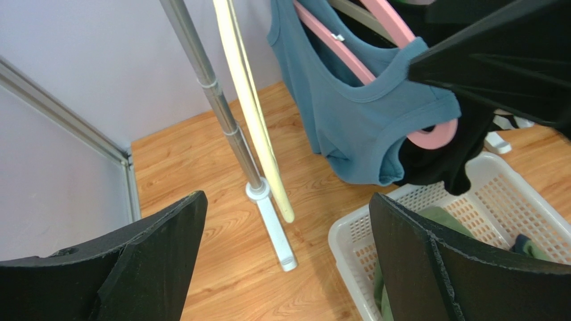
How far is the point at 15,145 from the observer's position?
0.496 m

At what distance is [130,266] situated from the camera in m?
0.077

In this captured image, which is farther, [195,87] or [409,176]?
[195,87]

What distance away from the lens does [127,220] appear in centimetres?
70.2

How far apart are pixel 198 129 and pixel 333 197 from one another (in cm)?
40.5

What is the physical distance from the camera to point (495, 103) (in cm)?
15.5

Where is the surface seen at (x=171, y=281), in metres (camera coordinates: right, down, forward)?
(-0.043, 0.043, 0.104)

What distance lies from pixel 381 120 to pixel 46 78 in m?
0.646

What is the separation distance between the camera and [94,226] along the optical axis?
23.36 inches

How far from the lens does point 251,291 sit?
570 millimetres

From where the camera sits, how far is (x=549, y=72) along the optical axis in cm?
13.4

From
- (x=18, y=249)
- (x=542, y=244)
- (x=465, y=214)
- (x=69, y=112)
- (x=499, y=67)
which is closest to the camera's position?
(x=499, y=67)

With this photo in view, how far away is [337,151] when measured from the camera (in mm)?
597

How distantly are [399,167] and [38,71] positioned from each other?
68.0 cm

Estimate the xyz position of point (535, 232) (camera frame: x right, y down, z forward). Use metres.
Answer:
(0.420, 0.118, 0.489)

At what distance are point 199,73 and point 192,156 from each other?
44.5cm

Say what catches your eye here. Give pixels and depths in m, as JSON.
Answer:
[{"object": "rack post", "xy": [222, 113], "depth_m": 0.394}]

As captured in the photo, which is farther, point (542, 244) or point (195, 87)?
point (195, 87)
